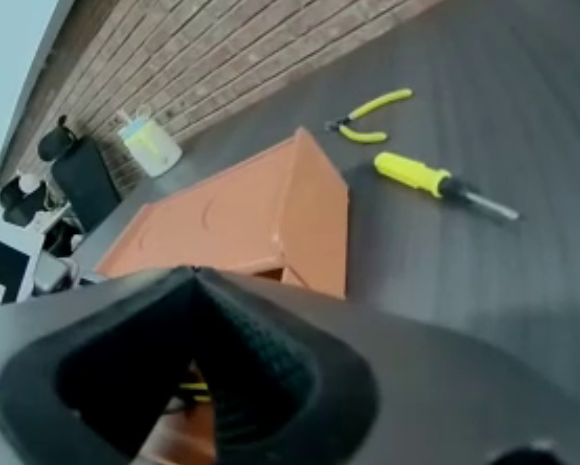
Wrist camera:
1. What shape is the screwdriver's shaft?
Long, thin and straight
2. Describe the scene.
A dark gripper reaches over an orange box on a dark grey wood-grain surface. Yellow-handled pliers and a yellow screwdriver lie beside the box. A brick wall runs along the back, with a whitish container and some dark items toward the left.
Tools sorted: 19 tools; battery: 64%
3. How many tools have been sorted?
19 tools have been sorted.
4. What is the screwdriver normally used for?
Turning screws
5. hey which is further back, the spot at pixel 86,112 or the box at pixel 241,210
the spot at pixel 86,112
